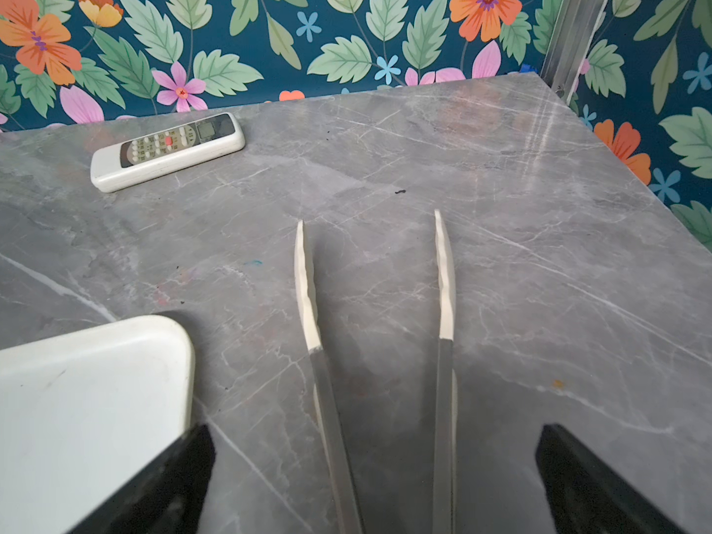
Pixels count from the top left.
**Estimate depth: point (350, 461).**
6.4 in from the camera.

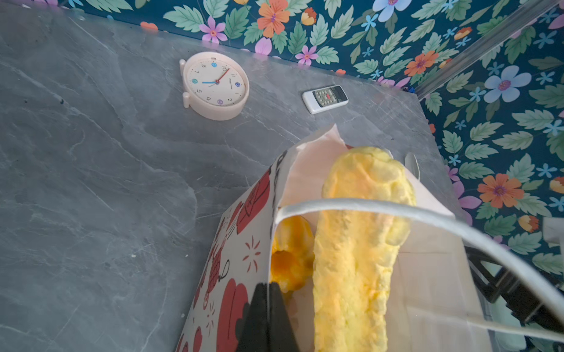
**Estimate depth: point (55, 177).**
10.4 in from the camera.

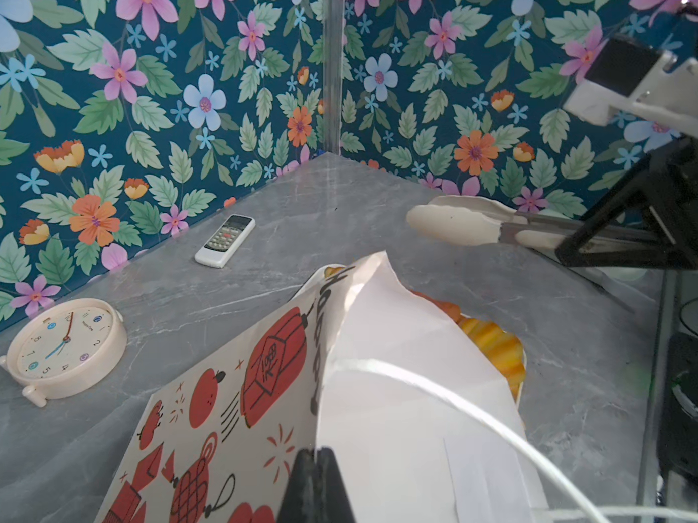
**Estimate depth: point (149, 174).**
22.1 in from the camera.

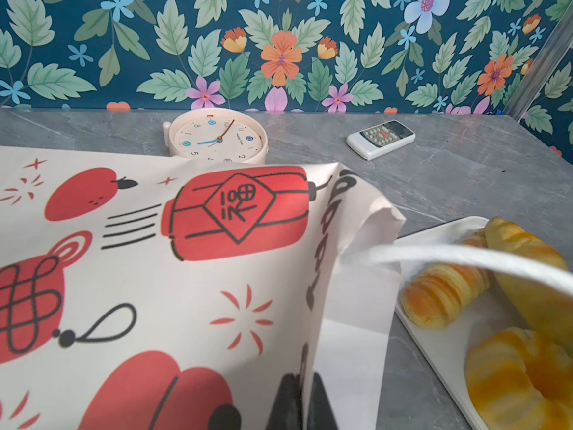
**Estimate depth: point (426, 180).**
19.7 in from the camera.

